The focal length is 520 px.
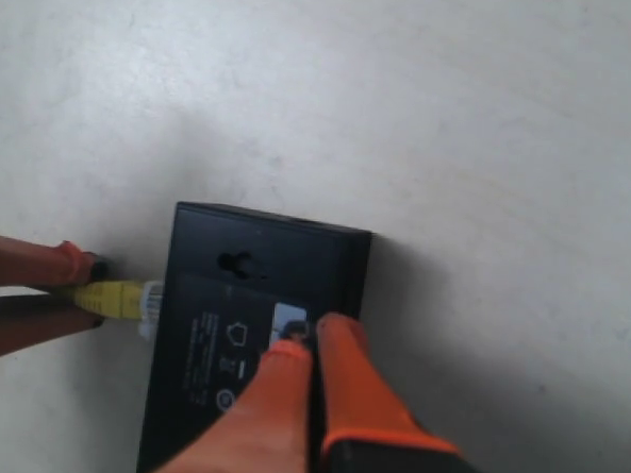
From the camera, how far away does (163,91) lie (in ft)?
0.60

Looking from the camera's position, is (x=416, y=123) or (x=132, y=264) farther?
(x=132, y=264)

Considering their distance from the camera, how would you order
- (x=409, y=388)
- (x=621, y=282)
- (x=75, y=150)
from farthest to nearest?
(x=75, y=150), (x=409, y=388), (x=621, y=282)

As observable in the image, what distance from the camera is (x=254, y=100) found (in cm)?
16.6

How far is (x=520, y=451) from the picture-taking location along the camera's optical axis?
13.4cm

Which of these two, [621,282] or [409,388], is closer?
[621,282]

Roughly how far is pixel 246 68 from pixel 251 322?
8.4cm

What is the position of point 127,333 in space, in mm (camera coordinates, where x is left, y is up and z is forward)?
(66, -34, 188)

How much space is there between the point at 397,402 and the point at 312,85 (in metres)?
0.10

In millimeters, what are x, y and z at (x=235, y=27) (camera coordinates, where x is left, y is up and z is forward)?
(26, 68, 170)

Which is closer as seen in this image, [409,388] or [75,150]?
[409,388]

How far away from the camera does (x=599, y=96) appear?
126 mm

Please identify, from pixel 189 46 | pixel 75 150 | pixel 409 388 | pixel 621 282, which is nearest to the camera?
pixel 621 282

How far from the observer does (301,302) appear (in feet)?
0.41

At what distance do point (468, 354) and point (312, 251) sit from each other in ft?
0.17

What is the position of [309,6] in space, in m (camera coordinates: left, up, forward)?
(0.002, 0.070, 0.159)

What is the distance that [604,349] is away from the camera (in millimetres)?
127

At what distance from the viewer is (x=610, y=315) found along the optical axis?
0.13 metres

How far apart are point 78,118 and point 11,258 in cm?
7.0

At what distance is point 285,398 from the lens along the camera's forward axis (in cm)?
8.4

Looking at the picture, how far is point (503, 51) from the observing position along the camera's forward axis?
0.442ft

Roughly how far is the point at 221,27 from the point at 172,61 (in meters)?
0.02

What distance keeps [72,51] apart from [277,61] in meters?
0.09
